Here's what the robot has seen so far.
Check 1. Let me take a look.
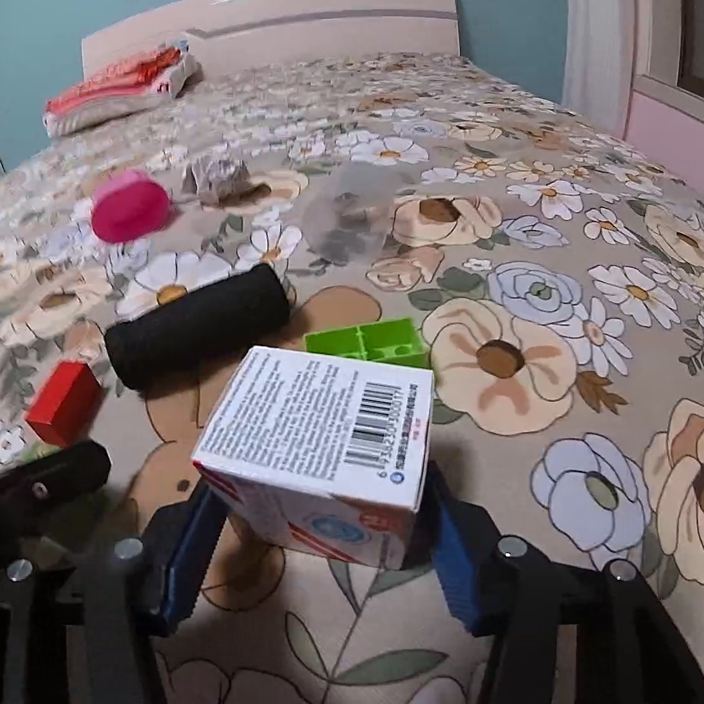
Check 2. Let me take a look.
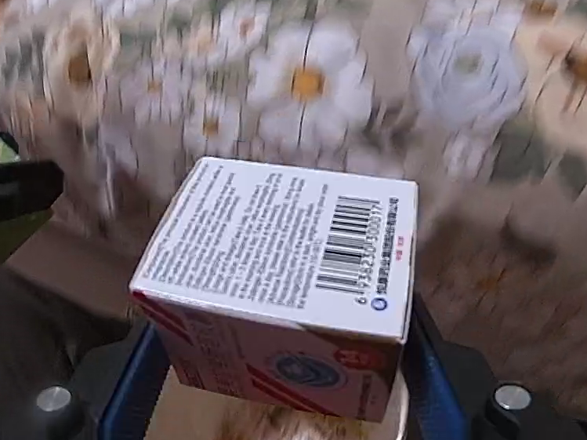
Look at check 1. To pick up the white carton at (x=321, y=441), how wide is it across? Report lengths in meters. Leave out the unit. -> 0.052
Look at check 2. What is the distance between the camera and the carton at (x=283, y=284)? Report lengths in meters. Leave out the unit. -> 0.086
